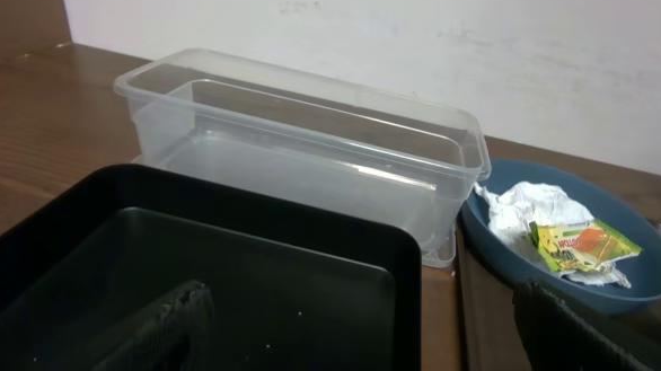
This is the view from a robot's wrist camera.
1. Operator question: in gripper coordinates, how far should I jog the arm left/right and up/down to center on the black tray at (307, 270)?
0.044 meters to the left, then 0.136 meters down
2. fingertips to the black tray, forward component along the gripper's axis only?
0.164 meters
